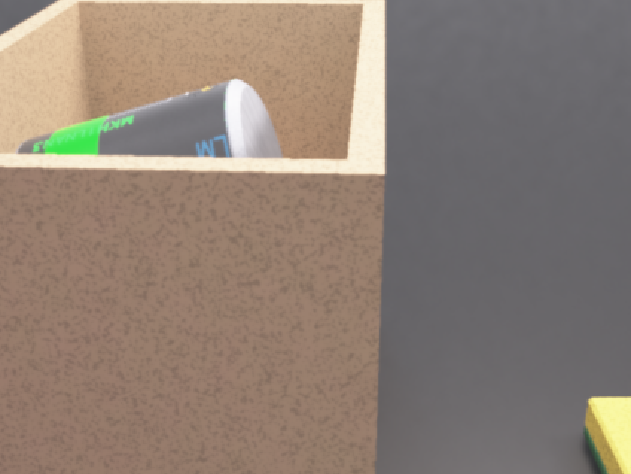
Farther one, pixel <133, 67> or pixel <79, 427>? It's pixel <133, 67>.
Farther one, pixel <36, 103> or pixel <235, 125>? It's pixel <36, 103>.
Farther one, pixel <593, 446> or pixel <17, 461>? It's pixel <593, 446>.
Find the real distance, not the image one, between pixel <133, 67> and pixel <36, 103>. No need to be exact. Just about 4 inches.
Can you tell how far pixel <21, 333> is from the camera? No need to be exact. The depth is 13 inches.
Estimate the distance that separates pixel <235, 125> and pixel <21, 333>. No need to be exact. roughly 5 inches
